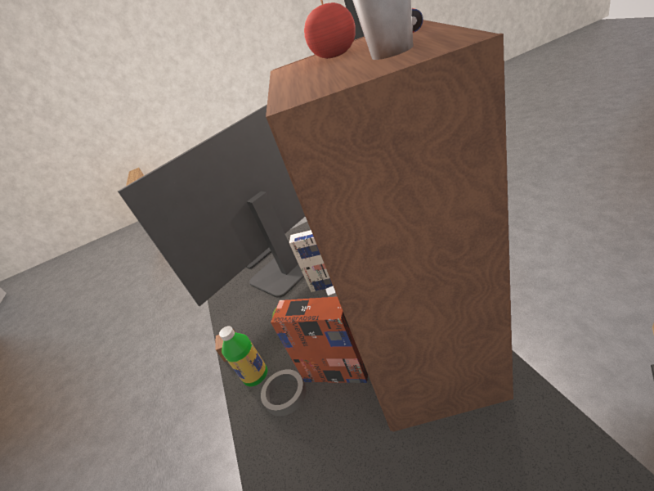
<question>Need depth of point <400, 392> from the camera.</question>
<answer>approx. 63.9 cm</answer>
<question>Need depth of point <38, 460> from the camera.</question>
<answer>approx. 170.0 cm</answer>
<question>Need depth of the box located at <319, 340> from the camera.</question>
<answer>approx. 74.4 cm</answer>
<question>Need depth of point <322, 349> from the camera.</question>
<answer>approx. 76.1 cm</answer>
